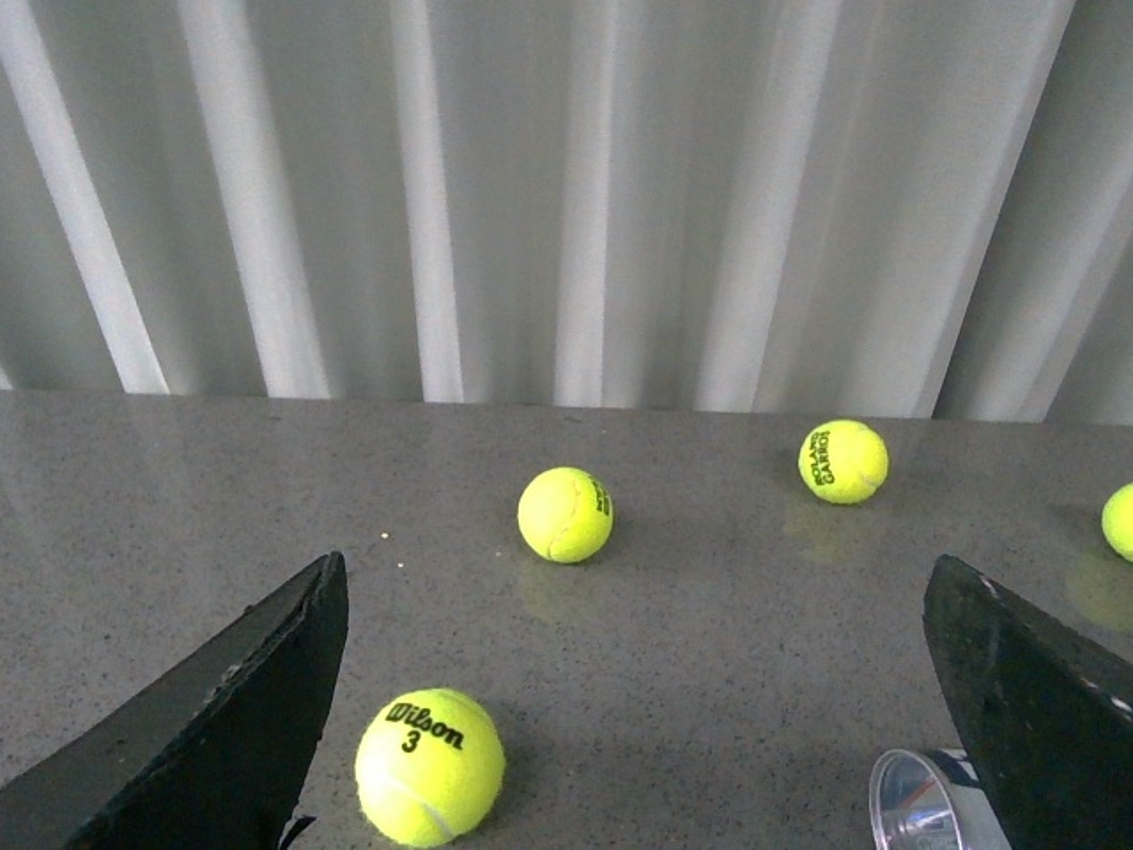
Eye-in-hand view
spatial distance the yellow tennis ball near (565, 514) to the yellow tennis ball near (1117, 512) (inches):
17.1
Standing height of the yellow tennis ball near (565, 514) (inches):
2.4
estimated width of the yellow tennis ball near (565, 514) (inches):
2.7
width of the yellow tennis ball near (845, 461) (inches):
2.7
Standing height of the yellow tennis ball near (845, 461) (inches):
2.5
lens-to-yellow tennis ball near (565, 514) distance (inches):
19.0
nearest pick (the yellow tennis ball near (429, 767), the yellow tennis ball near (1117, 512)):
yellow tennis ball near (429, 767)
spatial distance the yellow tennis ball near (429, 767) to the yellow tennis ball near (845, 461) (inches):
15.8
